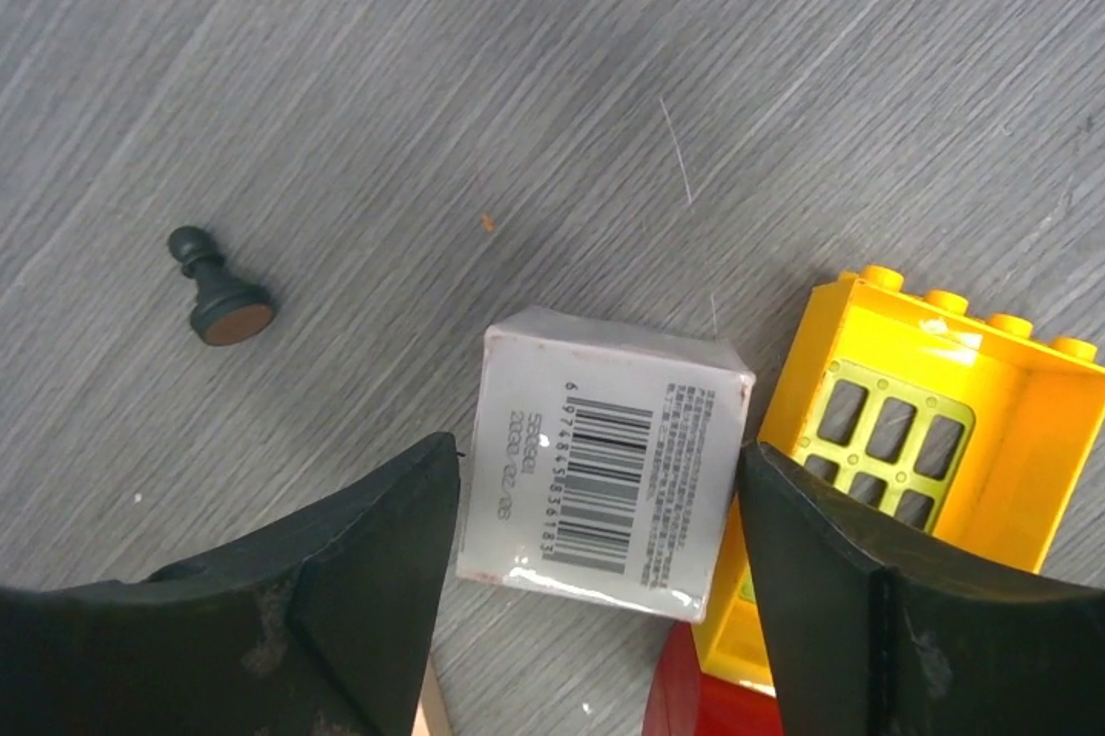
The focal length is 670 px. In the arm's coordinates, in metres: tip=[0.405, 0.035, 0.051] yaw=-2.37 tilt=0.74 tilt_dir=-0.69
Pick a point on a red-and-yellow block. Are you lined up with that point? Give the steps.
Red-and-yellow block: at (1016, 390)
Where the gripper would land if lowered vertically: (595, 456)
Error right in the picture ≈ 0.107 m
Error up in the picture ≈ 0.010 m
Picture right, in the arm's axes = (cos(yaw), sin(yaw)) = (cos(-2.37), sin(-2.37)) = (-0.717, -0.697)
Picture up, in the arm's axes = (-sin(yaw), cos(yaw)) = (0.697, -0.717)
Move = error right × picture right + error up × picture up = 0.107 × (-0.717, -0.697) + 0.010 × (0.697, -0.717) = (-0.070, -0.082) m
Goal = tip + move = (0.405, 0.035) + (-0.070, -0.082) = (0.335, -0.047) m
Distance to move = √((-0.070)² + (-0.082)²) = 0.108 m
Lined up (within 0.02 m)? 0.108 ≥ 0.02, so no
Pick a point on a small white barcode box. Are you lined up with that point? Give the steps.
Small white barcode box: at (614, 399)
Where the gripper would land if lowered vertically: (595, 456)
Error right in the picture ≈ 0.005 m
Error up in the picture ≈ 0.015 m
Picture right, in the arm's axes = (cos(yaw), sin(yaw)) = (cos(-2.37), sin(-2.37)) = (-0.717, -0.697)
Picture up, in the arm's axes = (-sin(yaw), cos(yaw)) = (0.697, -0.717)
Move = error right × picture right + error up × picture up = 0.005 × (-0.717, -0.697) + 0.015 × (0.697, -0.717) = (0.007, -0.014) m
Goal = tip + move = (0.405, 0.035) + (0.007, -0.014) = (0.412, 0.021) m
Distance to move = √(0.007² + (-0.014)²) = 0.016 m
Lined up (within 0.02 m)? 0.016 < 0.02, so yes
